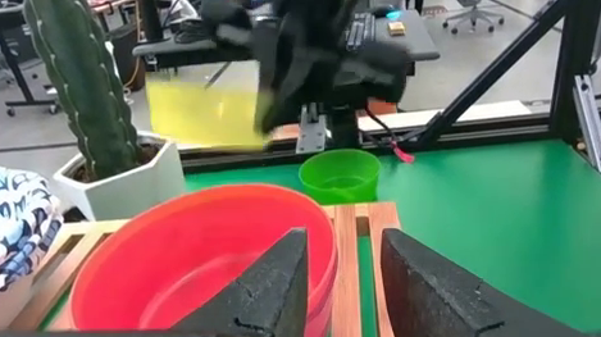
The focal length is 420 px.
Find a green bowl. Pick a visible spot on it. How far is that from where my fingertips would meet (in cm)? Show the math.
Where the fingertips would meet: pixel (346, 246), depth ≈ 11.0 cm
Green bowl: pixel (338, 173), depth ≈ 67.4 cm
Ahead = object depth − fingertip depth = 67.4 − 11.0 = 56.4 cm
Right of the fingertips ≈ 4.1 cm
Down from the fingertips ≈ -1.9 cm
Total distance = √(ahead² + right² + down²) = √(56.4² + 4.1² + (-1.9)²) = 56.6 cm
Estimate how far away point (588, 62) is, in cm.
67.3
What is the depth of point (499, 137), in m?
0.75
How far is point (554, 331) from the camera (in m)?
0.06
